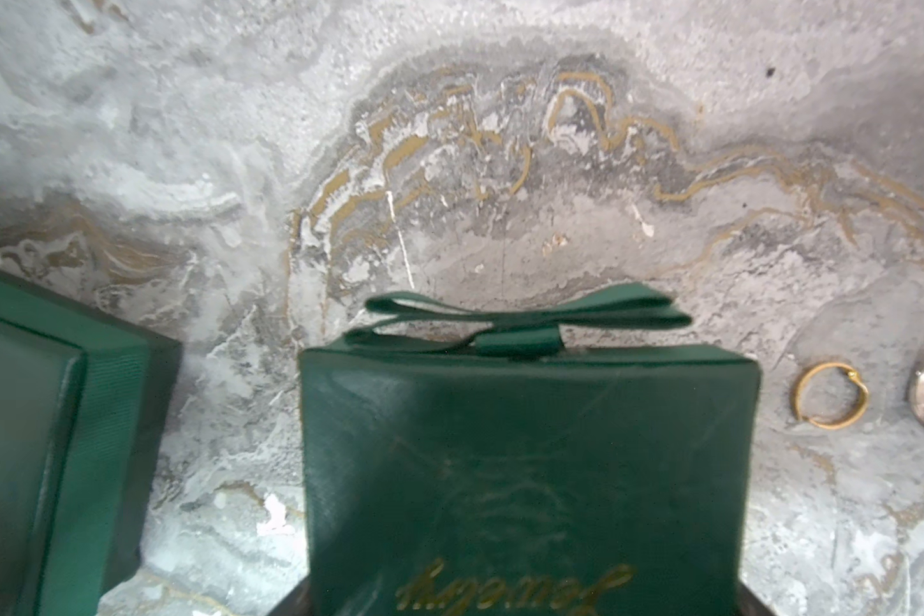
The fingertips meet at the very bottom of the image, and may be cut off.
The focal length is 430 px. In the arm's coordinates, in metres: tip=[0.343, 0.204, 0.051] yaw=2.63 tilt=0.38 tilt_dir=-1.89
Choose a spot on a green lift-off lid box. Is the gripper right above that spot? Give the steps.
Green lift-off lid box: pixel (55, 379)
Going straight down, the gripper lands at: (524, 592)
Gap right in the picture ≈ -0.113 m
Gap up in the picture ≈ 0.042 m
Picture right, in the arm's axes = (cos(yaw), sin(yaw)) = (cos(2.63), sin(2.63)) = (-0.872, 0.490)
Picture up, in the arm's axes = (-sin(yaw), cos(yaw)) = (-0.490, -0.872)
Move = gap right × picture right + gap up × picture up = -0.113 × (-0.872, 0.490) + 0.042 × (-0.490, -0.872) = (0.078, -0.092) m
Goal = tip + move = (0.343, 0.204) + (0.078, -0.092) = (0.421, 0.112) m
Distance to move = √(0.078² + (-0.092)²) = 0.121 m
Lined up (within 0.02 m)? 0.121 ≥ 0.02, so no
